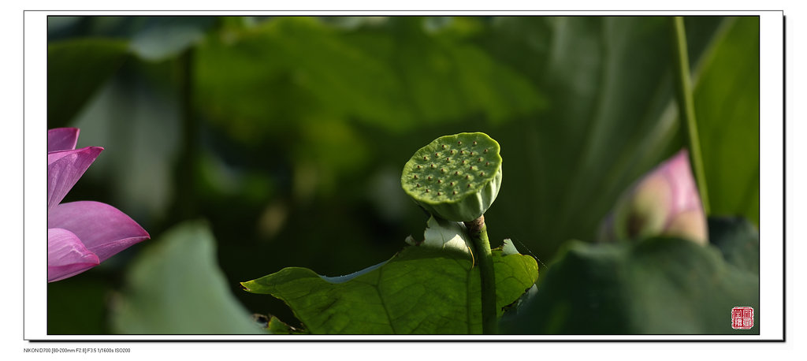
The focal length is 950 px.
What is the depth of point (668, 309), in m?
0.885
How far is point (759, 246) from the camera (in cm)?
97.4
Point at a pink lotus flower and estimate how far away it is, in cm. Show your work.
Pixel: (81, 218)
Edge pixels: (61, 128), (93, 266)
Apparent size = √((93 − 61)² + (266 − 128)²) = 142 px
True size ≈ 10.0 cm
Distance = focal length × true size / apparent size = 950 × 10.0 / 142 = 66.9 cm
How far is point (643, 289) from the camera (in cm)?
86.7
